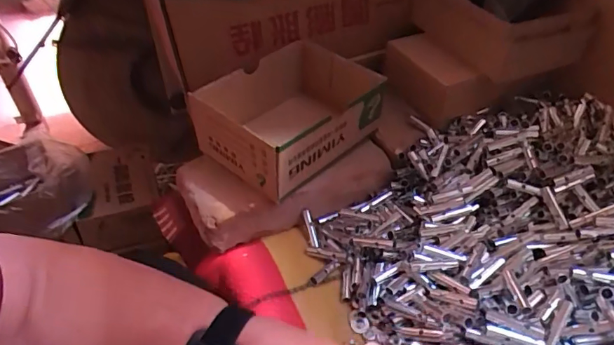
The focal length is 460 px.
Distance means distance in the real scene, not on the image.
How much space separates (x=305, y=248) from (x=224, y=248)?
3.35 inches

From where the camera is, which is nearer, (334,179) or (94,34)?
(334,179)

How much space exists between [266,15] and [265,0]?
0.02 m

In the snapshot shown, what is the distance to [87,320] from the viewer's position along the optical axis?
1.007 ft

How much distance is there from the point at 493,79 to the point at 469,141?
0.09 meters

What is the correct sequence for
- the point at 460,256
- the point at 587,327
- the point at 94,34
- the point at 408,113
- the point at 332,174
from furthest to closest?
the point at 94,34
the point at 408,113
the point at 332,174
the point at 460,256
the point at 587,327

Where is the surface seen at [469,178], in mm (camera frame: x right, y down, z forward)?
(171, 6, 485)

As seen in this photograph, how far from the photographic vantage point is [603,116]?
1.700 feet

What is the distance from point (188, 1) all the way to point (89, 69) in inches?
25.28

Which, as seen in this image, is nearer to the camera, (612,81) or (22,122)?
(612,81)

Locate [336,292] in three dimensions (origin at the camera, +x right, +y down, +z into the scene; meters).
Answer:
(0.029, 0.119, 0.454)

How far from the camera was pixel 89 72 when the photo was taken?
1.04 meters

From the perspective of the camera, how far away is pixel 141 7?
85.6 centimetres

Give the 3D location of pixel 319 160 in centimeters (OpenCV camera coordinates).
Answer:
(1.3, -1.2, 49.3)

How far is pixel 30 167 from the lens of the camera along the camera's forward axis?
0.70 m

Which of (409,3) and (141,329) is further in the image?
(409,3)

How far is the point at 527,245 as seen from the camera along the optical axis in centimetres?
43.9

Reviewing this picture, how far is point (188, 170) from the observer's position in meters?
0.52

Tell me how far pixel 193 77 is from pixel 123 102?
0.51m

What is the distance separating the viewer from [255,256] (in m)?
0.48

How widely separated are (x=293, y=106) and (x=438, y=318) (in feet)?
1.09

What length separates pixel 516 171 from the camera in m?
0.48

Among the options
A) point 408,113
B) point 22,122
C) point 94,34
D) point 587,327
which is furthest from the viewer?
point 22,122
